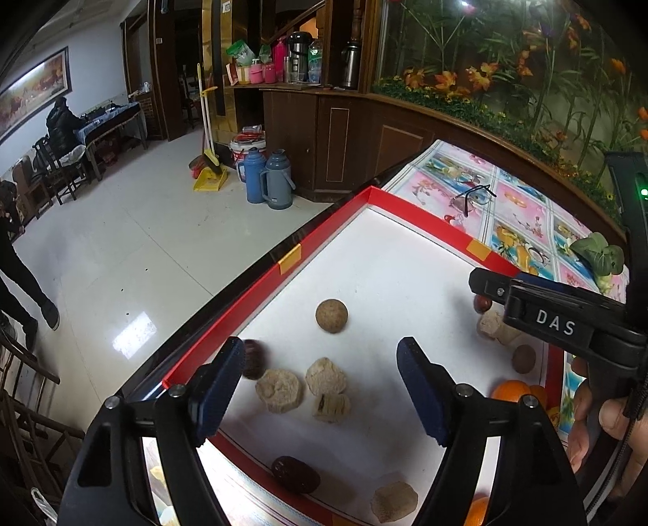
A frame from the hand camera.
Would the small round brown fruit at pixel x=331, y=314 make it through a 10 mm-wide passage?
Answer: No.
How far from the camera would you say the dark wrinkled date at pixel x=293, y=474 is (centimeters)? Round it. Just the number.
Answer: 10
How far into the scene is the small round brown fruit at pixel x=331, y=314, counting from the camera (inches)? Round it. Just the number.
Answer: 6
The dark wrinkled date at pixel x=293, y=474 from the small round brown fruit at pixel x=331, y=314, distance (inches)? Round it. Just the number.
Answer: 4
